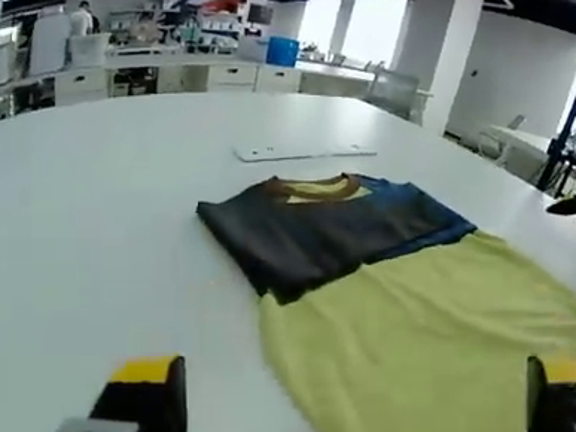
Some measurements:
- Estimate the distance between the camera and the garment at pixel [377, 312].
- Around 245 mm.
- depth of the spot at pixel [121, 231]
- Around 300 mm.
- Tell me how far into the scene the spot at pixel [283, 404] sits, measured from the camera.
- Around 171 mm.
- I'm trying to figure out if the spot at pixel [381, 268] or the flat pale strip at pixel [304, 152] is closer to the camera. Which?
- The spot at pixel [381, 268].
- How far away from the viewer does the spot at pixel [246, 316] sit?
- Around 233 mm.
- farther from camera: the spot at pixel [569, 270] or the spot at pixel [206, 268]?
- The spot at pixel [569, 270].
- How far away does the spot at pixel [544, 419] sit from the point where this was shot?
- Around 51 mm.
